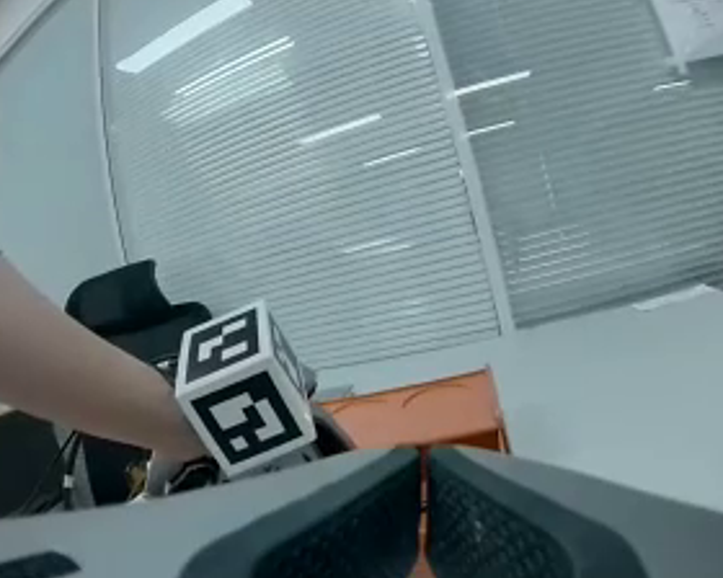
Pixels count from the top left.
Question: distance from the surface at column 458, row 553 to the surface at column 398, row 34, in cm? Digits only.
Answer: 100.2

Question: What's the camera depth reading for the surface at column 716, row 362, in cm? Digits only.
Answer: 39.5

Question: If you stretched a string from the surface at column 331, row 576 straight to the box at column 422, row 416, how long would it be, in cm? Digits only.
Answer: 38.5

